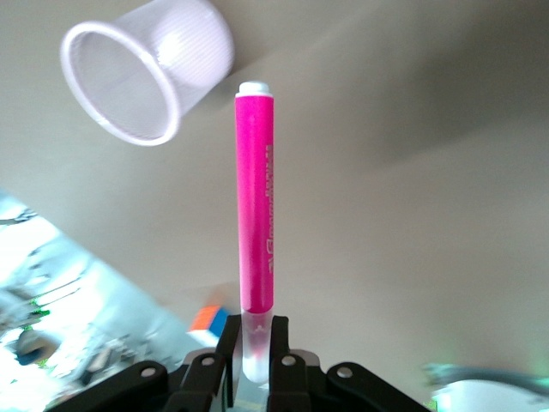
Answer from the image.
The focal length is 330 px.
Operator: Is the pink marker @ (256, 207) farther from the camera than pixel (383, 150), or is it the other way around?
Robot: Pixel (383, 150)
Operator: Can you tell me which is farther away, pixel (367, 161) or pixel (370, 49)?
Robot: Pixel (367, 161)
Operator: distance from camera to pixel (524, 185)?
Robot: About 11.0 in
